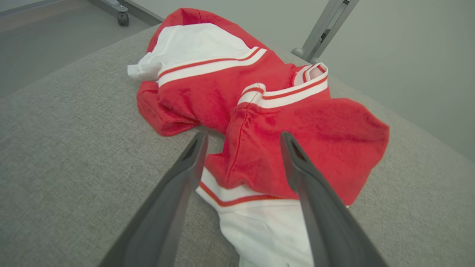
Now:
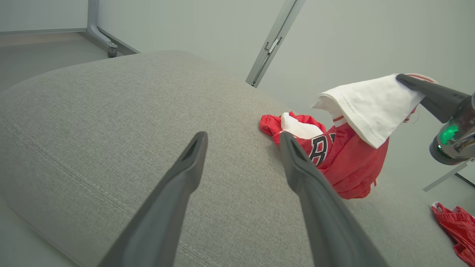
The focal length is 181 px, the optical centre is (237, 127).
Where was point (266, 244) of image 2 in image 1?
out of view
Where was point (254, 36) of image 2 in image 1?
out of view
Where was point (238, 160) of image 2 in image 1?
out of view
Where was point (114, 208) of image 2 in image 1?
out of view
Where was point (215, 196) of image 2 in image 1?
out of view
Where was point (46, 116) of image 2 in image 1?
out of view
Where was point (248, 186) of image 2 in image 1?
out of view
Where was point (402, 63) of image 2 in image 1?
out of view
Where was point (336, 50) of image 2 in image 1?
out of view
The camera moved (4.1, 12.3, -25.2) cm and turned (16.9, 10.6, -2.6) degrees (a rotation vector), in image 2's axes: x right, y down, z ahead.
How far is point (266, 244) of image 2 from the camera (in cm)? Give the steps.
Match in image 1: out of view, so can't triangulate
Depth by eye ≈ 22.1 cm
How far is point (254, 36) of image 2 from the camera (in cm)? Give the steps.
Match in image 1: out of view, so can't triangulate
Depth by eye ≈ 76.5 cm
